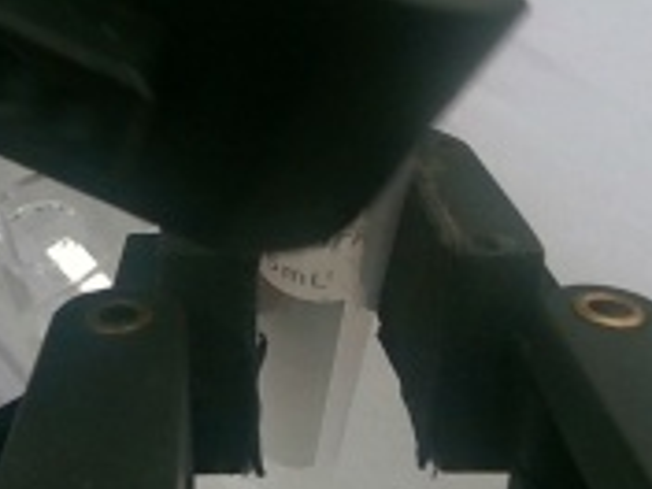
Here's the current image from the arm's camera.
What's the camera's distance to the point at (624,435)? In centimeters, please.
7.0 cm.
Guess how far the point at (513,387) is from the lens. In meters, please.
0.096 m.
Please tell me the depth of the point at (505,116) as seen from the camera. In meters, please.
0.262 m.
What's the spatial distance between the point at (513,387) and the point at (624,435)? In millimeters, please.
26 mm.
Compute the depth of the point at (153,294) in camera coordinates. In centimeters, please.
8.8 cm.
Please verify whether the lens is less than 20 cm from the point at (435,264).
Yes.
